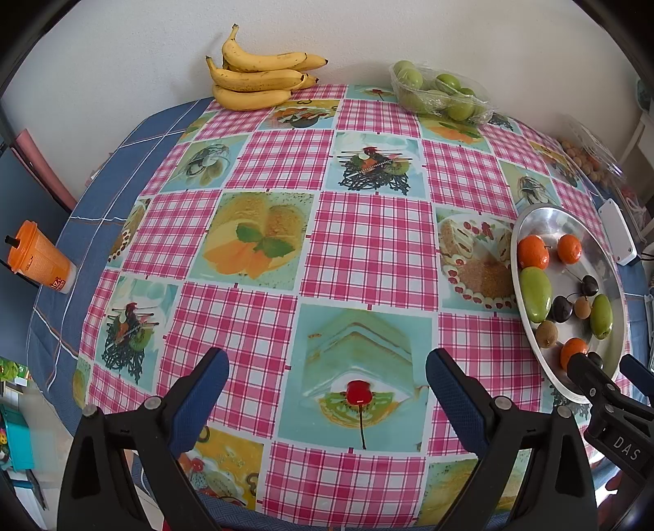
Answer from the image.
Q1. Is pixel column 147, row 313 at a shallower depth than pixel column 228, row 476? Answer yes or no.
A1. no

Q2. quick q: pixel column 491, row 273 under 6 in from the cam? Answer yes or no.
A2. no

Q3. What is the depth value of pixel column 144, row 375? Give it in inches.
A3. 7.5

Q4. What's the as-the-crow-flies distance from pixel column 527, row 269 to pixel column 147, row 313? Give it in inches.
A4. 15.3

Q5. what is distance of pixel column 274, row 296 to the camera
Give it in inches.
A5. 8.6

